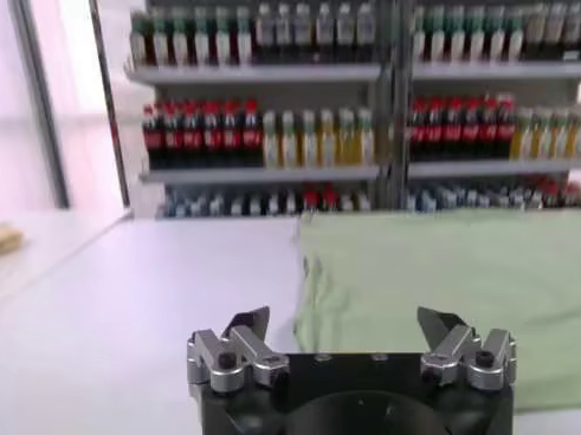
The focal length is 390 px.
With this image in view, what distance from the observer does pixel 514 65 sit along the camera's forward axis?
136.8 cm

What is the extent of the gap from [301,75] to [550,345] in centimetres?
124.5

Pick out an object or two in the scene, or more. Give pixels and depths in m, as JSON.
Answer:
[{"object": "shirt", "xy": [510, 294], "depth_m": 0.409}]

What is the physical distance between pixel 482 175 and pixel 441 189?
0.873ft

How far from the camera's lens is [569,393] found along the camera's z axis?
271mm

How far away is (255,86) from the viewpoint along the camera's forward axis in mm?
1694

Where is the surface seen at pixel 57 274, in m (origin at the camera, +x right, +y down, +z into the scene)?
(-0.288, 0.071, 0.503)

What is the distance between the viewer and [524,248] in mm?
525

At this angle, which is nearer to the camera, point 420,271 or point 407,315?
point 407,315

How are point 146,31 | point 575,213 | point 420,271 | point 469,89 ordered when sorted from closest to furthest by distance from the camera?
point 420,271, point 575,213, point 146,31, point 469,89

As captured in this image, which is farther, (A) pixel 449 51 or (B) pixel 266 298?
(A) pixel 449 51

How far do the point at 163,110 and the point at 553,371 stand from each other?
4.801 ft

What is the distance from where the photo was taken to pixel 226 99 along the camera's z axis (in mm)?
1707

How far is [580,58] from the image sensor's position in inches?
55.28

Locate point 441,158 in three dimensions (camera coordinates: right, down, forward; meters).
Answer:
(0.590, -0.227, 1.479)

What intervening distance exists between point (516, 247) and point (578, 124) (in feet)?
4.101

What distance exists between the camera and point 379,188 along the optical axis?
149.0 cm

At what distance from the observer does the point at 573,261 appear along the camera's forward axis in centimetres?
47.5
